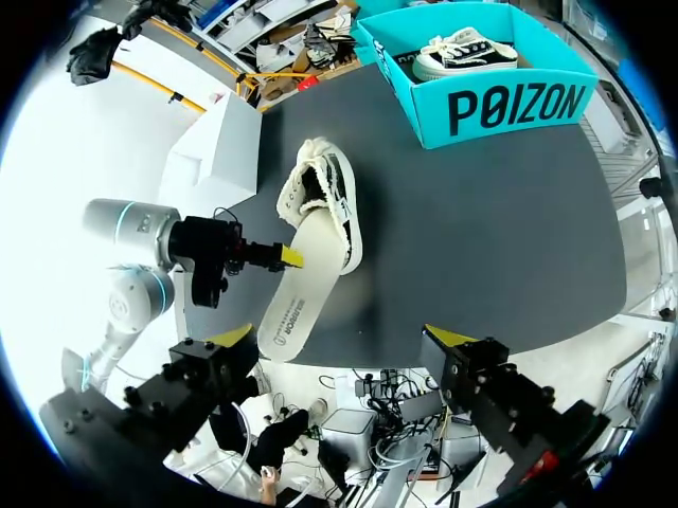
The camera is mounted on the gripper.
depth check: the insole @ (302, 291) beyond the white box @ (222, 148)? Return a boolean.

False

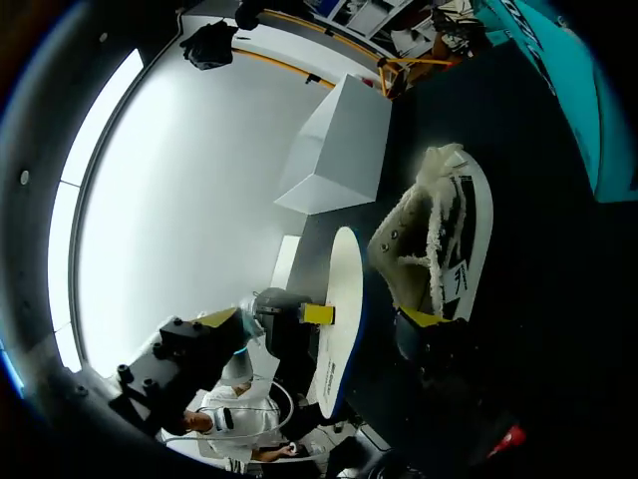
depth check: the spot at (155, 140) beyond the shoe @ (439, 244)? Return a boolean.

True

